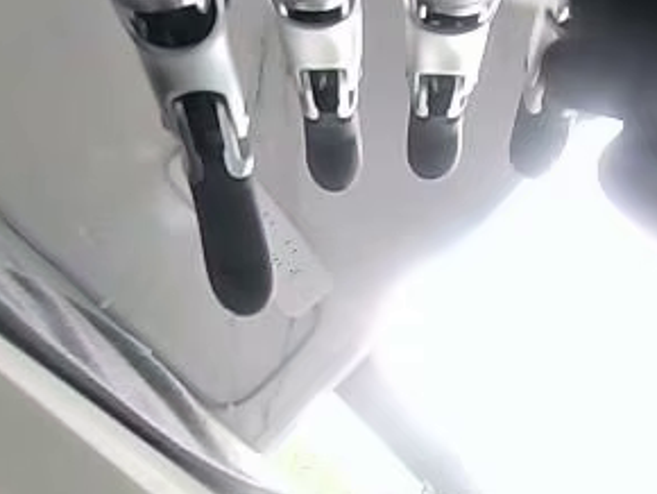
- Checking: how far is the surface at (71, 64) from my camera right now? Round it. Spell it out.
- Thirty-one inches
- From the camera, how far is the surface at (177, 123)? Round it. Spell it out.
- Five inches
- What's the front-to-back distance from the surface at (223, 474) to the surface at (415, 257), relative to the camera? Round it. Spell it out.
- Twenty-two inches
